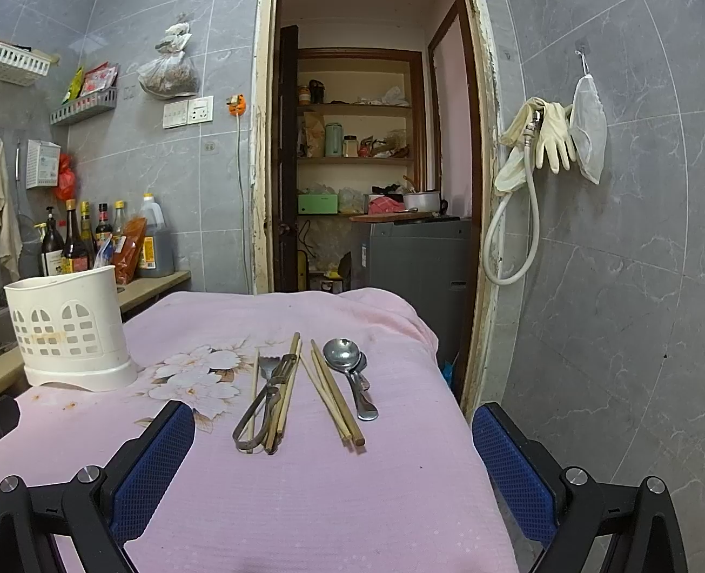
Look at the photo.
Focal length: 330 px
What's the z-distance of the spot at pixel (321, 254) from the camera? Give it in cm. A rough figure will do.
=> 226 cm
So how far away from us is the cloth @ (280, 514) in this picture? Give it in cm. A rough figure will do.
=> 16 cm
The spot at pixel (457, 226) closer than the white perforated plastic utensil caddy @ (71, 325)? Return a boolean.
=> false
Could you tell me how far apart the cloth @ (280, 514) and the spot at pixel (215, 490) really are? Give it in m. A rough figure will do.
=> 0.05 m
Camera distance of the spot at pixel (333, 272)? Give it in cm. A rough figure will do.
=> 219 cm
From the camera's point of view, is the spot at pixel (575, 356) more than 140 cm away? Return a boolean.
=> false
